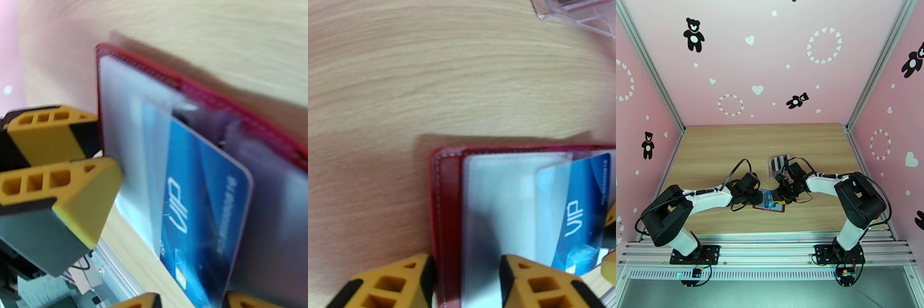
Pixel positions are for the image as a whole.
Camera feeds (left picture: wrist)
Depth aside, aligning with the blue plastic credit card at column 204, row 228 needs a move of 0.1 inches right and 1.3 inches up.
